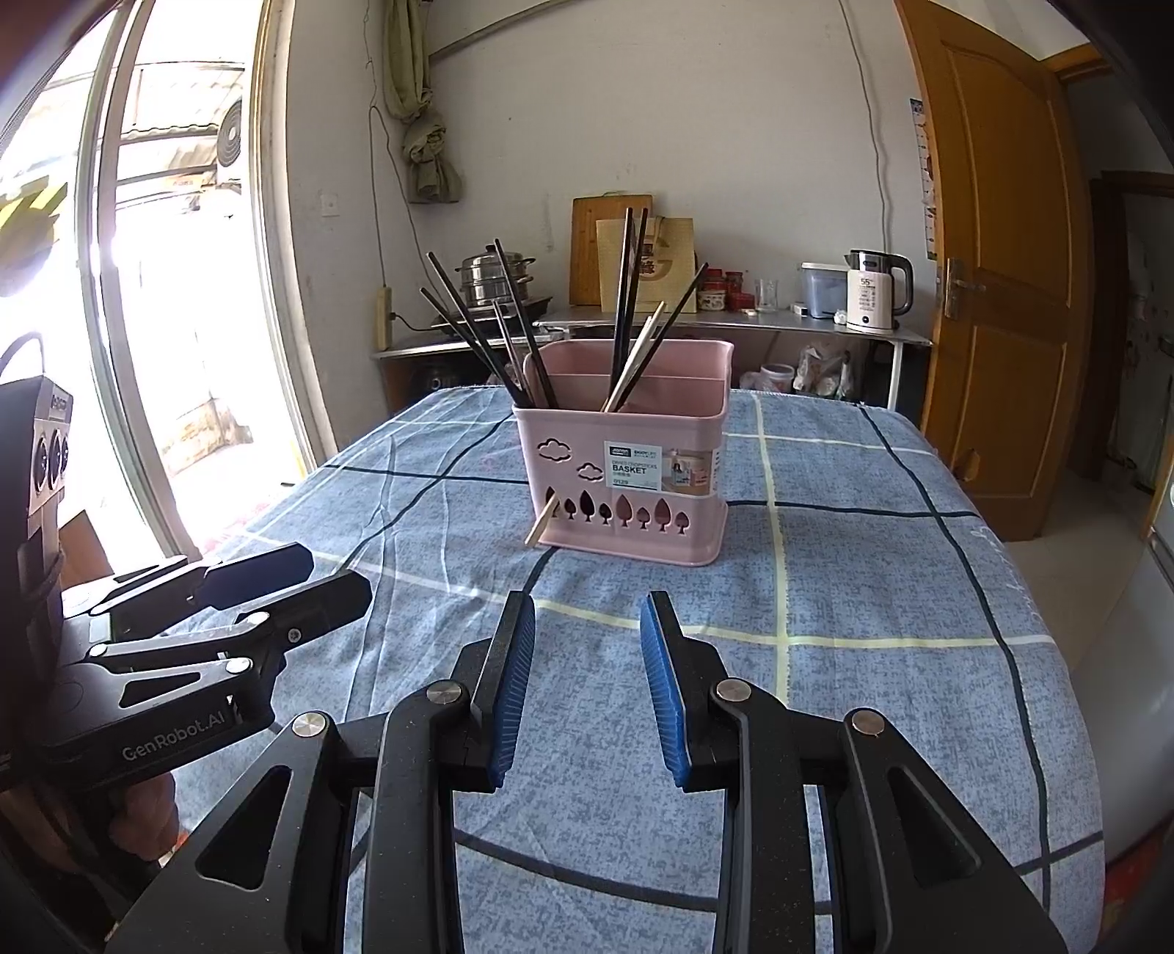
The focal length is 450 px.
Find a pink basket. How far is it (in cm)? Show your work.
Location: (633, 478)
Edges: (523, 447), (721, 453)
Size in pixels = sqrt((721 - 523)^2 + (453 - 447)^2) = 198 px
Real size ≈ 13.6 cm
Depth = focal length * real size / size in pixels = 450 * 13.6 / 198 = 30.9 cm
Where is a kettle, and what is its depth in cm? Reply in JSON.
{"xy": [870, 269], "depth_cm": 94.0}
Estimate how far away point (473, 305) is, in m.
1.449
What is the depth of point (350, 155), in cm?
109.6
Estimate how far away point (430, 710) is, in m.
0.070
